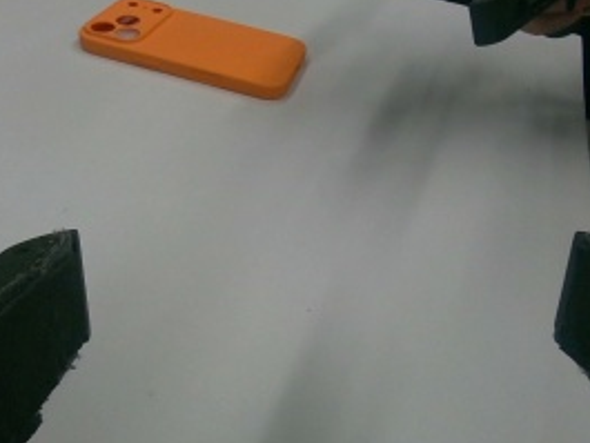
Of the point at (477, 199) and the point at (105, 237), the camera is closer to the point at (105, 237).
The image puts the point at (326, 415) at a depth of 7.3 inches.
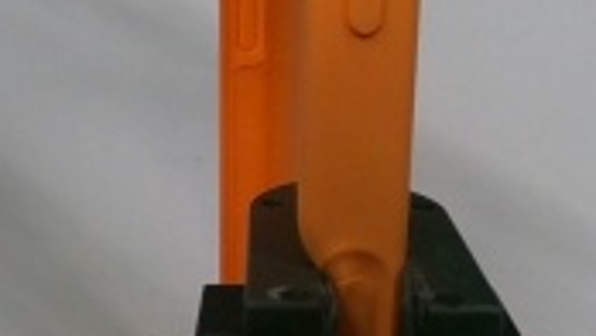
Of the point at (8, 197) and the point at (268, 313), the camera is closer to the point at (268, 313).
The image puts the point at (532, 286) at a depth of 8.2 inches.
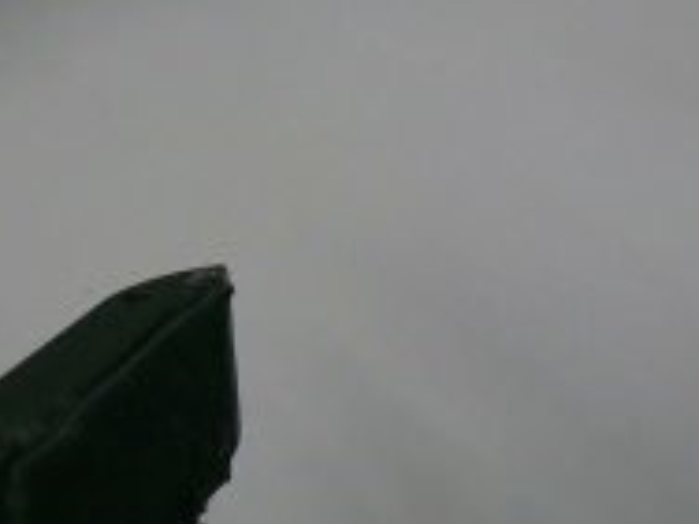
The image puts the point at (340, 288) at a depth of 8.2 inches.
